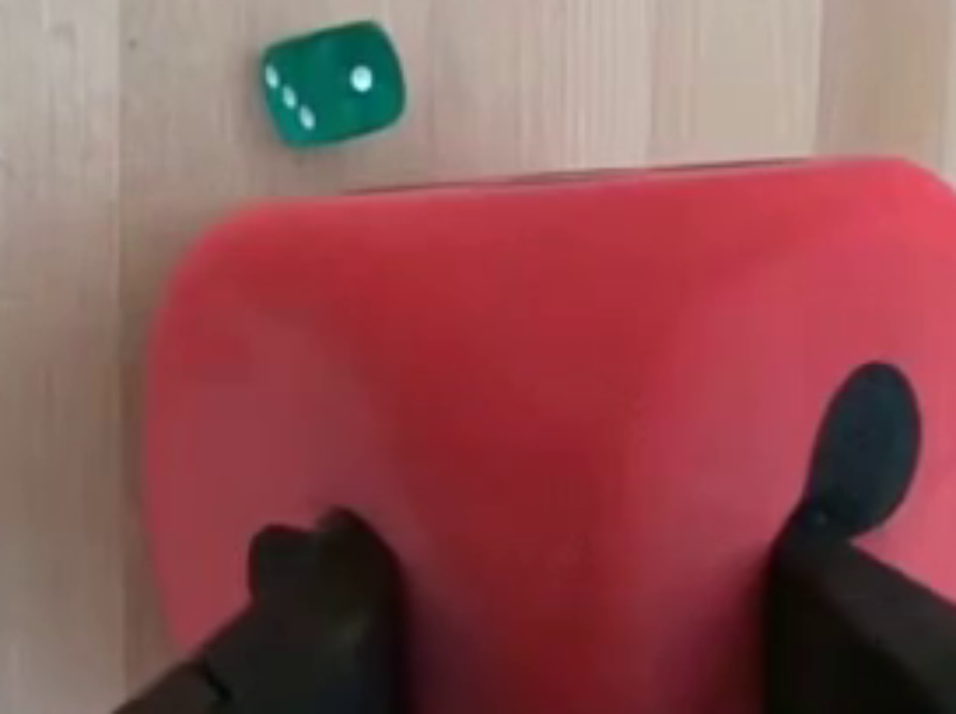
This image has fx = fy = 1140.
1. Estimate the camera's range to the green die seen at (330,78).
14.0 centimeters
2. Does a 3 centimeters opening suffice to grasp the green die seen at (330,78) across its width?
yes
